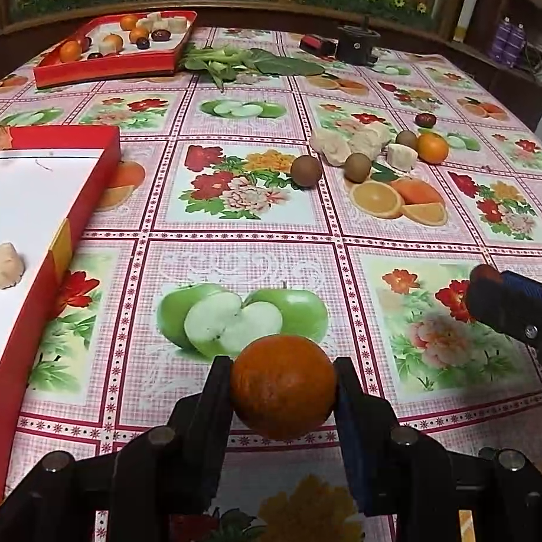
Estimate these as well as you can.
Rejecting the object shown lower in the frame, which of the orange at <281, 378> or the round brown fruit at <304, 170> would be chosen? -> the round brown fruit
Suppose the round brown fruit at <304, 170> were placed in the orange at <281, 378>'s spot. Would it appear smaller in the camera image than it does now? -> no
